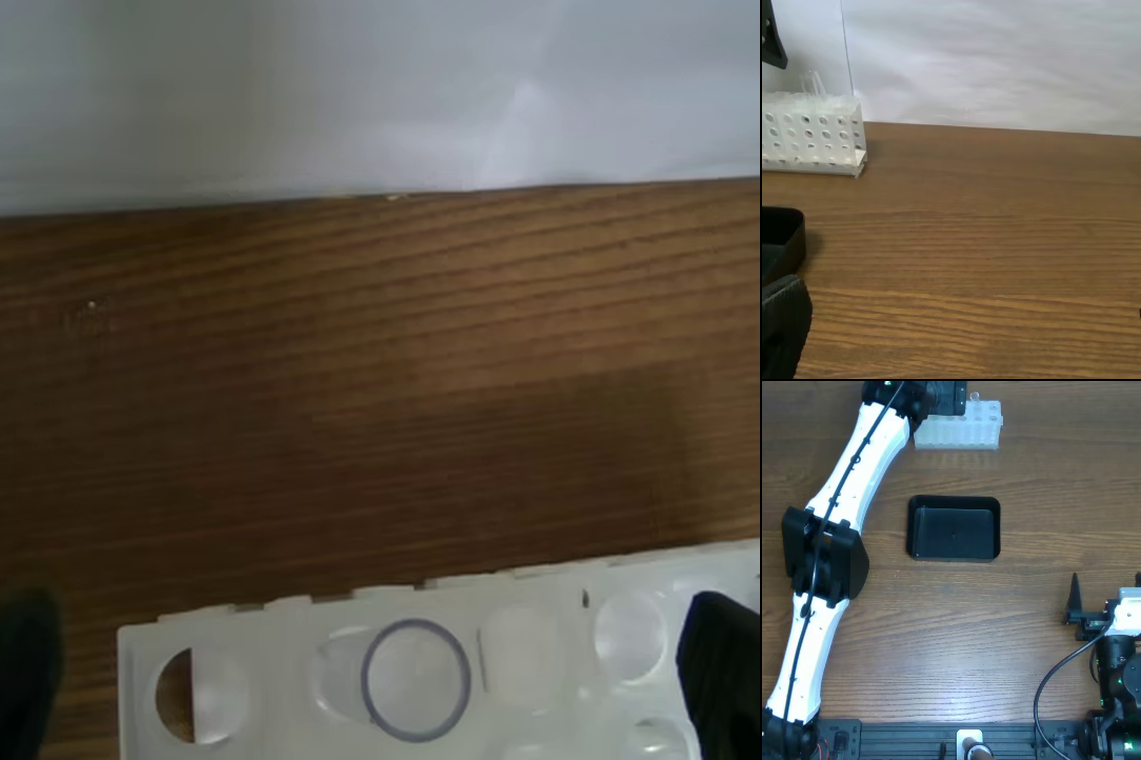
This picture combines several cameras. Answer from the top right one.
(1) left or right for the rack located at (788, 135)
Solution: Left.
(2) How far forward of the tool tip is the rack located at (788, 135), along the tool axis in inches?
Solution: ~13.5 in.
